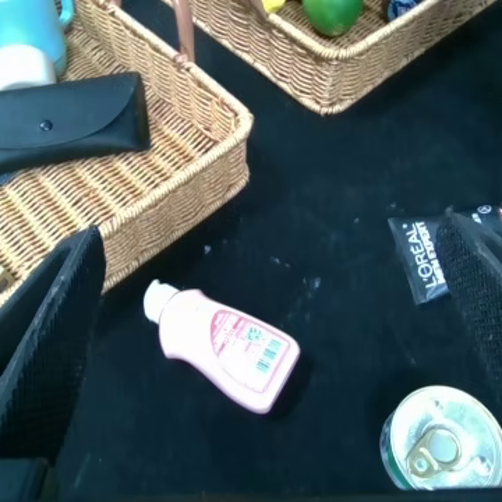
<question>How long is it, the bottle at column 237, row 349, in cm?</question>
<answer>Taking its longest dimension, the bottle at column 237, row 349 measures about 11.0 centimeters.</answer>
<question>Do you know how wide the bottle at column 237, row 349 is, in cm?</question>
<answer>The bottle at column 237, row 349 has a width of 4.6 centimeters.</answer>
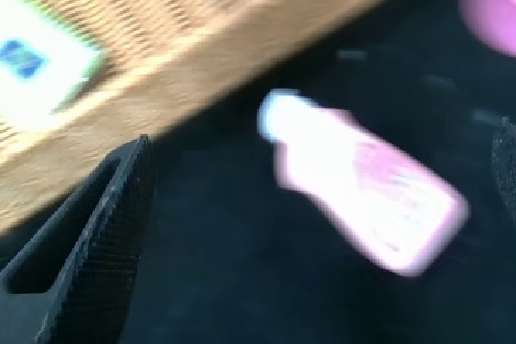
<question>How long is it, the pink bottle at column 397, row 211, in cm?</question>
<answer>Taking its longest dimension, the pink bottle at column 397, row 211 measures about 13.0 centimeters.</answer>
<question>Do you know how wide the pink bottle at column 397, row 211 is, in cm?</question>
<answer>The pink bottle at column 397, row 211 has a width of 4.9 centimeters.</answer>
